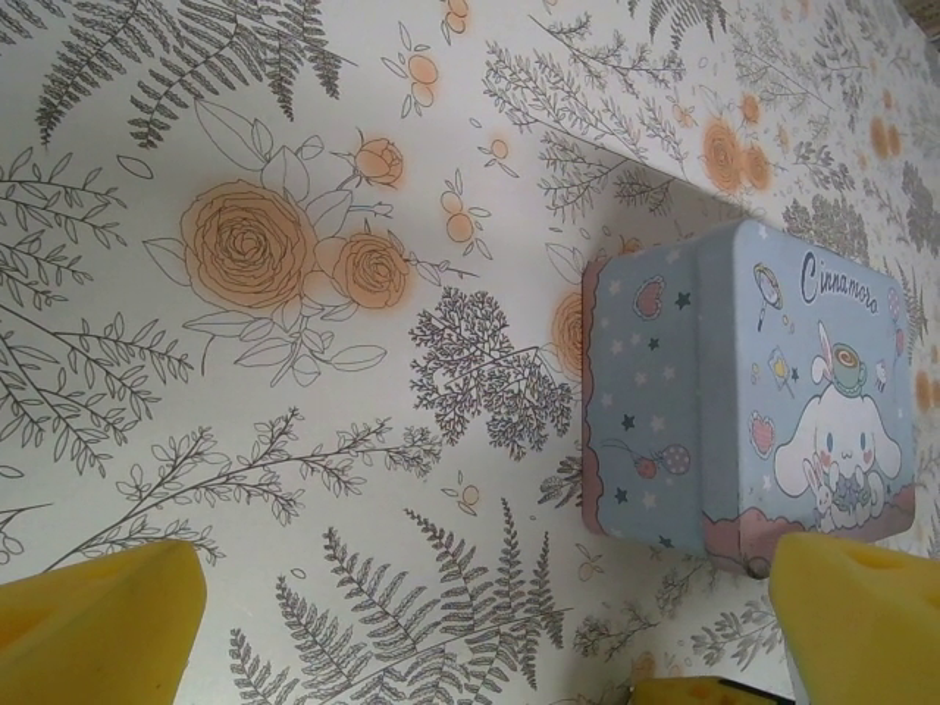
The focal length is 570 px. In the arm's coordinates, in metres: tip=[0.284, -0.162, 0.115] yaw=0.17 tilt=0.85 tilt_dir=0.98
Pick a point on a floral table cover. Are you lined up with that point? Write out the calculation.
Floral table cover: at (301, 226)
Going straight down, the gripper lands at: (278, 502)
Offset right in the picture ~ 0.004 m
Offset up in the picture ~ 0.087 m
Picture right, in the arm's axes = (cos(yaw), sin(yaw)) = (cos(0.17), sin(0.17)) = (0.986, 0.169)
Picture up, in the arm's axes = (-sin(yaw), cos(yaw)) = (-0.169, 0.986)
Move = offset right * picture right + offset up * picture up = 0.004 * (0.986, 0.169) + 0.087 * (-0.169, 0.986) = (-0.011, 0.086) m
New position = tip + move = (0.284, -0.162) + (-0.011, 0.086) = (0.273, -0.076) m
Length of the move = sqrt((-0.011)**2 + 0.086**2) = 0.087 m
Lined up (within 0.02 m)? 0.087 >= 0.02, so no
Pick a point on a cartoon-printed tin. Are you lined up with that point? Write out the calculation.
Cartoon-printed tin: at (749, 373)
Going straight down, the gripper lands at: (278, 502)
Offset right in the picture ~ 0.136 m
Offset up in the picture ~ 0.038 m
Picture right, in the arm's axes = (cos(yaw), sin(yaw)) = (cos(0.17), sin(0.17)) = (0.986, 0.169)
Picture up, in the arm's axes = (-sin(yaw), cos(yaw)) = (-0.169, 0.986)
Move = offset right * picture right + offset up * picture up = 0.136 * (0.986, 0.169) + 0.038 * (-0.169, 0.986) = (0.128, 0.060) m
New position = tip + move = (0.284, -0.162) + (0.128, 0.060) = (0.412, -0.102) m
Length of the move = sqrt(0.128**2 + 0.060**2) = 0.141 m
Lined up (within 0.02 m)? 0.141 >= 0.02, so no
